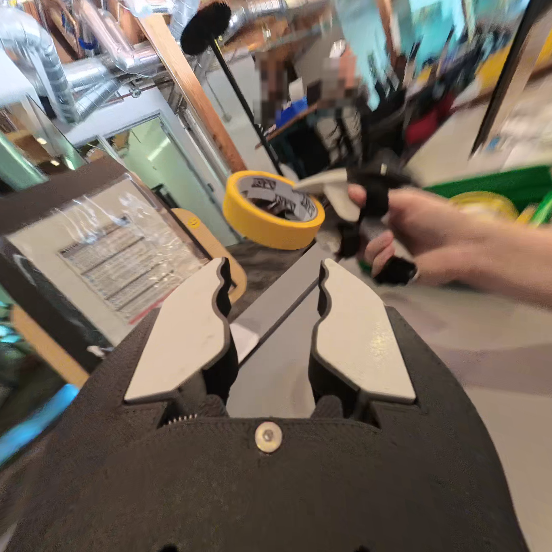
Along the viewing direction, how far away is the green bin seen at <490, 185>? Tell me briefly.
Maybe 44.1 cm.
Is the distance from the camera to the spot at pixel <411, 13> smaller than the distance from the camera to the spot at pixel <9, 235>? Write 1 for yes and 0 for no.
0
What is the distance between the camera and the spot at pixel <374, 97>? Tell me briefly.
About 423.6 cm from the camera.
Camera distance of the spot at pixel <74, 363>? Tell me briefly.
Roughly 37.1 cm.
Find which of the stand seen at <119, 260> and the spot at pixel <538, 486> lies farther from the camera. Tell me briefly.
The stand seen at <119, 260>, I'd say.
